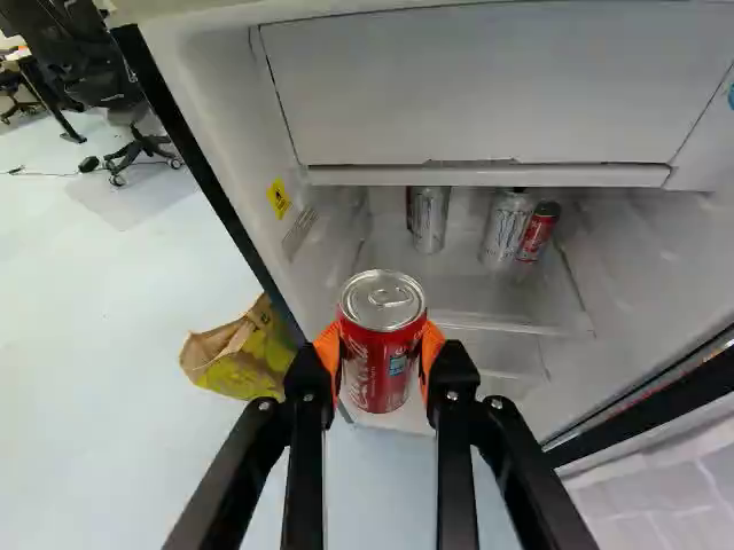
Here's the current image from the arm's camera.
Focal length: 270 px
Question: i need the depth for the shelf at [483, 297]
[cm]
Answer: I'd estimate 64.5 centimeters.

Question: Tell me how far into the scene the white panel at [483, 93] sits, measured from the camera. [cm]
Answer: Roughly 20.1 centimeters from the viewpoint.

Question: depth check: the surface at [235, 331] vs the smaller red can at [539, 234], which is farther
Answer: The farther one is the surface at [235, 331].

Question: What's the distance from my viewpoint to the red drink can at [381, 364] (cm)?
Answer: 15.9 centimeters, roughly.

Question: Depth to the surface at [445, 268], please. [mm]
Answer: Somewhere near 681 millimeters.

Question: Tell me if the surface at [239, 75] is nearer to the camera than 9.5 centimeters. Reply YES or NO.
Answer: NO

